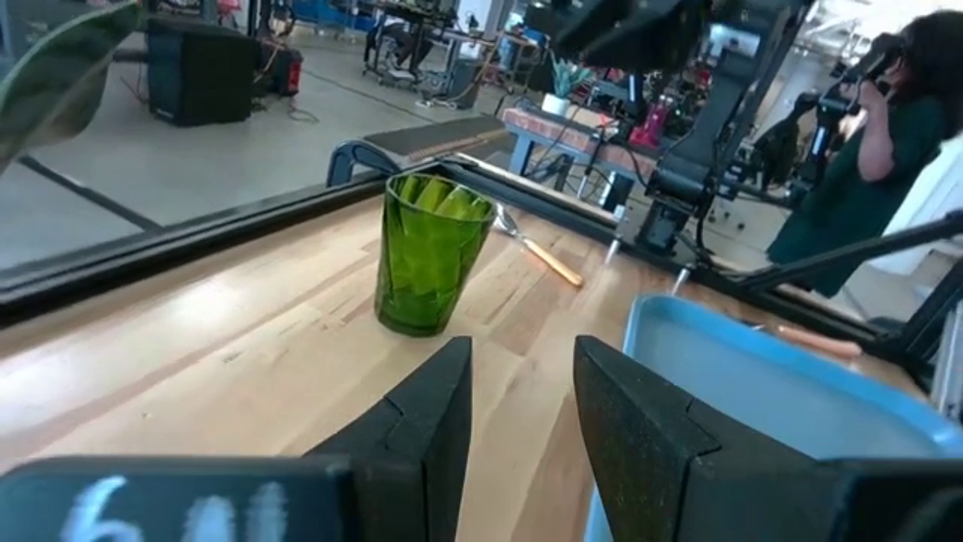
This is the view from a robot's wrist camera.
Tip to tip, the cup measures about 136 millimetres.
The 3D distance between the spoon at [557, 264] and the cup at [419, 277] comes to 277 millimetres.
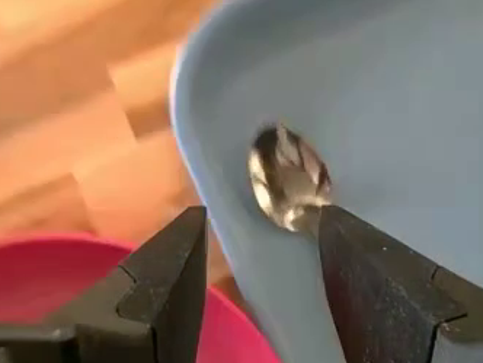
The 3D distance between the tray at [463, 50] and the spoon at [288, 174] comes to 133 millimetres.
